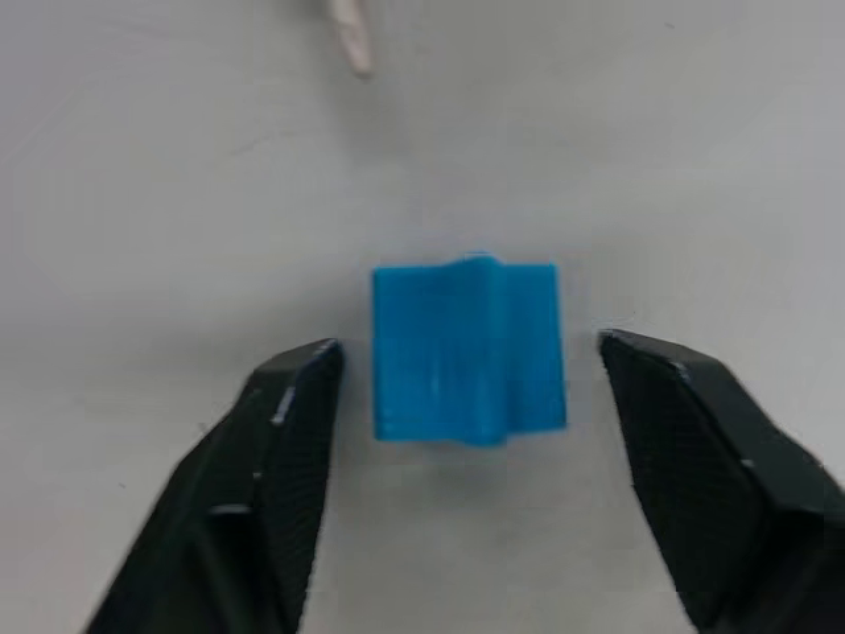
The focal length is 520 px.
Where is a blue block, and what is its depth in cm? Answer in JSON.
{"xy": [468, 362], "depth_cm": 8.6}
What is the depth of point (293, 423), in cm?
7.1
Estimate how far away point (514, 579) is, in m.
0.092
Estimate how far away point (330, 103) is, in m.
0.105
